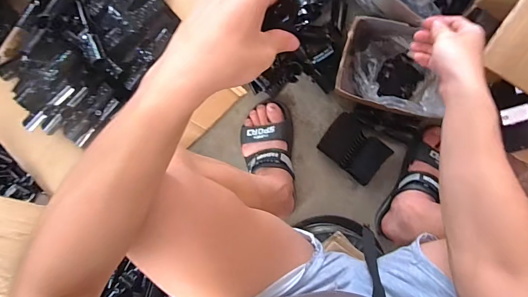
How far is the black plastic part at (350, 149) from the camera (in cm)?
71.3
